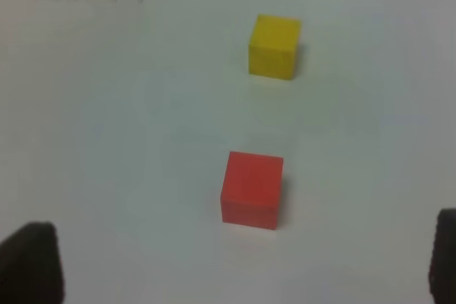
1. 70 centimetres forward along the gripper axis — would that still leave it short of the yellow cube at x=273, y=47? Answer yes or no.
No.
2. Should the TCP slide left or right to align with the yellow cube at x=273, y=47?
It's right for the yellow cube at x=273, y=47.
